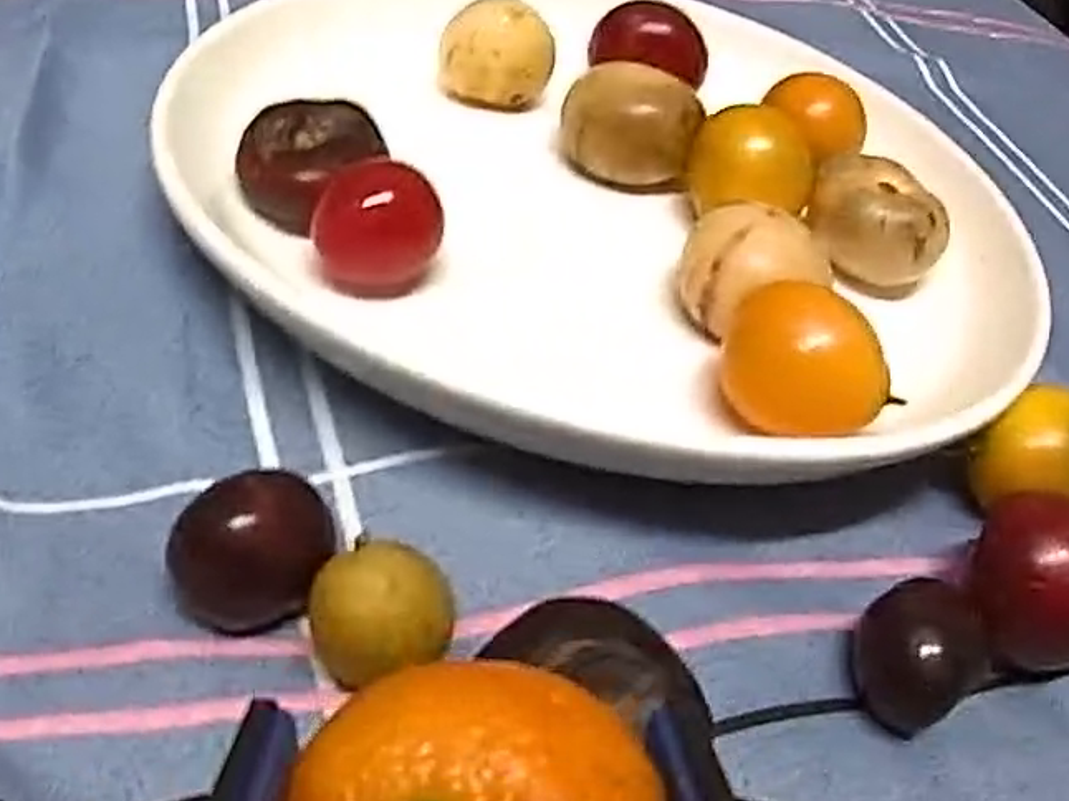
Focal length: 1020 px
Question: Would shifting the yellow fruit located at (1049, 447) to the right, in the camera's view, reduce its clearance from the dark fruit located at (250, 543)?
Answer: No.

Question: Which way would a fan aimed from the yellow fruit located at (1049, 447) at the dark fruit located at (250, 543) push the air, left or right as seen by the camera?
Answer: Left.

